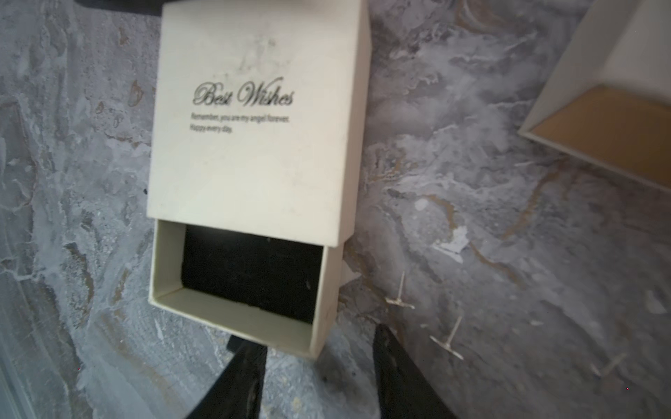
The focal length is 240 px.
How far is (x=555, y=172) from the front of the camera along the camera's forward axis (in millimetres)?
87

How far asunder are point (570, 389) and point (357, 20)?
0.140 metres

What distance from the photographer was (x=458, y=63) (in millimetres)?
98

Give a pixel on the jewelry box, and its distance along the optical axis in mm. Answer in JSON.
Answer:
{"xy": [254, 138], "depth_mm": 88}

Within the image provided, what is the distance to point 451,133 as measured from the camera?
9.8 cm

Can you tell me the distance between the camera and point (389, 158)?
104 millimetres

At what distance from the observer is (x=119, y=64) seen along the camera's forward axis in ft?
0.524

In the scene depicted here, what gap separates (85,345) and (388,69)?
0.237 meters

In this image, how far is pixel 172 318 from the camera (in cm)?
13.3

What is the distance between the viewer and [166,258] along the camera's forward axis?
107 millimetres

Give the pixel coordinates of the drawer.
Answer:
[233, 316]

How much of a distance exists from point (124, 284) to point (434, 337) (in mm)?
175

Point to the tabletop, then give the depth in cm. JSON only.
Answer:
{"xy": [472, 203], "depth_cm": 9.4}

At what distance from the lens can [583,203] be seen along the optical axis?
0.084 meters

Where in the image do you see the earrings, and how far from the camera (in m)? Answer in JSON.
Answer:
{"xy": [400, 302], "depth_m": 0.098}

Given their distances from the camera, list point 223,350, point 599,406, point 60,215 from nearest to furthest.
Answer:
point 599,406 → point 223,350 → point 60,215

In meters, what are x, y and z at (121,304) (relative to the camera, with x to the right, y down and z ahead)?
(-0.124, 0.057, 0.145)

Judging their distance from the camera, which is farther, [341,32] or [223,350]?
[223,350]

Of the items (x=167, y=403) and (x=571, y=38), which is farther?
(x=167, y=403)

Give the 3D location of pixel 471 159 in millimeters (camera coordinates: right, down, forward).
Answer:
(61, -18, 95)

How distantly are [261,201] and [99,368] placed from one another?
16.4 centimetres
